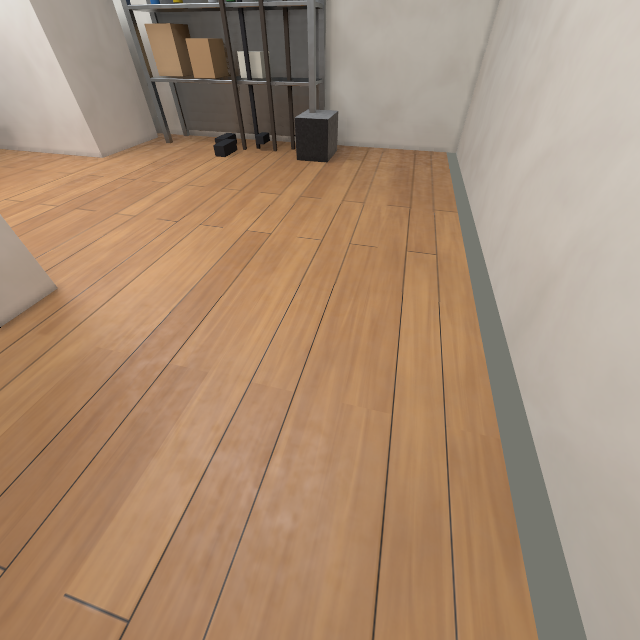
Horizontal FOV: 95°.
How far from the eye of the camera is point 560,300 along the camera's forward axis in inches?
27.06

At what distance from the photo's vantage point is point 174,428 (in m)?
0.72

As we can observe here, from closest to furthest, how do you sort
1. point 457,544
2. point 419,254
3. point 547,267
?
point 457,544
point 547,267
point 419,254

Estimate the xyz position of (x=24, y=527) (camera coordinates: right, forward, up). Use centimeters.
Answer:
(-57.9, 57.2, -40.6)

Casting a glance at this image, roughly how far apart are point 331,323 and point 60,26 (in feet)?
9.11

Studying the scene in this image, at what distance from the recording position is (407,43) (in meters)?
2.08

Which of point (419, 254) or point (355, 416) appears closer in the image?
point (355, 416)

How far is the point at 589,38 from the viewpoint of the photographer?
2.499ft

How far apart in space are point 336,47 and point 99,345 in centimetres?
259.9

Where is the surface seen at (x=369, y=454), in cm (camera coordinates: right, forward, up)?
(11.4, 67.2, -30.9)

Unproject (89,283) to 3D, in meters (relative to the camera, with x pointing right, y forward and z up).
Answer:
(-0.901, 1.143, 0.143)

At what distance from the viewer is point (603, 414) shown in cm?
51.0

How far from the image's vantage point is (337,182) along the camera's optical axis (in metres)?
1.94

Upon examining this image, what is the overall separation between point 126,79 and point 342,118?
5.962 feet

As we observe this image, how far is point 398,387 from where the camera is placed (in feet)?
2.63

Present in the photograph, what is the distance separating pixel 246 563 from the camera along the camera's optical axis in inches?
20.98

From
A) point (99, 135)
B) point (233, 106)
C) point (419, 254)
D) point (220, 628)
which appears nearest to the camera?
point (220, 628)

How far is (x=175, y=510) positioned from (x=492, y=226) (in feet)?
4.73

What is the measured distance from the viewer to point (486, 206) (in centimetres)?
136.9

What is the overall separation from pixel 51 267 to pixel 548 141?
187.2cm

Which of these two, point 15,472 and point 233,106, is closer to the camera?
point 15,472

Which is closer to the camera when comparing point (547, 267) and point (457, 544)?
point (457, 544)

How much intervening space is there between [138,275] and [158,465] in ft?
2.69
